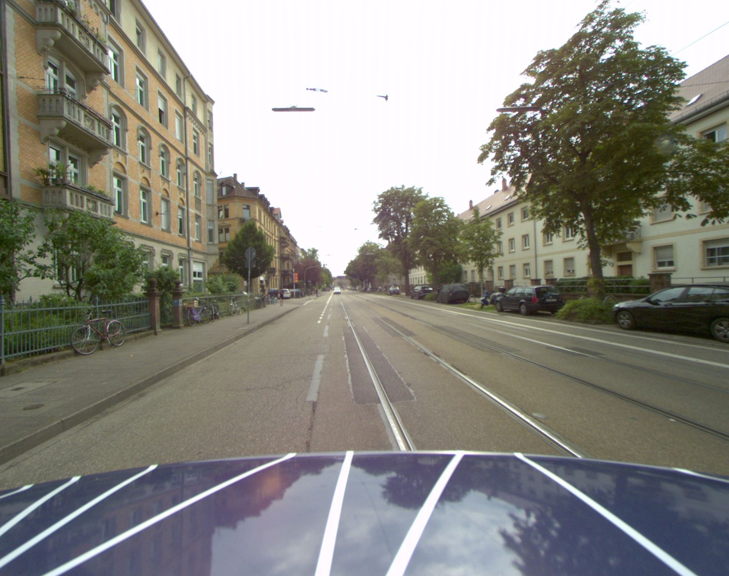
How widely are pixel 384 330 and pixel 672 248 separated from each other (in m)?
19.6

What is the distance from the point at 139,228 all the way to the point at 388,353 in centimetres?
1901

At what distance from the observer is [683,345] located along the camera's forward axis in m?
9.18

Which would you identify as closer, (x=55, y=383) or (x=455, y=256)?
(x=55, y=383)

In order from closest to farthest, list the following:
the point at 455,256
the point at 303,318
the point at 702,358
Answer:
the point at 702,358 < the point at 303,318 < the point at 455,256

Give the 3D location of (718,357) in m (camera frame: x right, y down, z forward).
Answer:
(8.02, 1.58, 7.81)

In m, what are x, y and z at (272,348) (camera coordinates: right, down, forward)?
(-2.72, 1.77, 9.48)

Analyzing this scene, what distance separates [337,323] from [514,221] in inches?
1179

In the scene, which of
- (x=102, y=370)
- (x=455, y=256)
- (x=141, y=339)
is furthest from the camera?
(x=455, y=256)

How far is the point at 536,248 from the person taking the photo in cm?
3347

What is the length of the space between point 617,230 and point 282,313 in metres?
17.7

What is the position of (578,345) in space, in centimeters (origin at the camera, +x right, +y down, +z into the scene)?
(577, 156, 911)

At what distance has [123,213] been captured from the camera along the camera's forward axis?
18.3m

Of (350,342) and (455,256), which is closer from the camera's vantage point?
(350,342)

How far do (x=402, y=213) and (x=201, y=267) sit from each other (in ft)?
77.2

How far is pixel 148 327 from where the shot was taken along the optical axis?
1032 cm

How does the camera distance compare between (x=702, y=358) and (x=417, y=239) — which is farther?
(x=417, y=239)

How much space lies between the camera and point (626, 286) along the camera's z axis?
1966cm

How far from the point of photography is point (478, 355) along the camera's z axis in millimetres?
8042

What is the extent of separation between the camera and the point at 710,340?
28.6 feet

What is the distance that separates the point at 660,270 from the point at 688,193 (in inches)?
566

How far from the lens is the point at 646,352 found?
832 cm

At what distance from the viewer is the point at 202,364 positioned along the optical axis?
790 centimetres
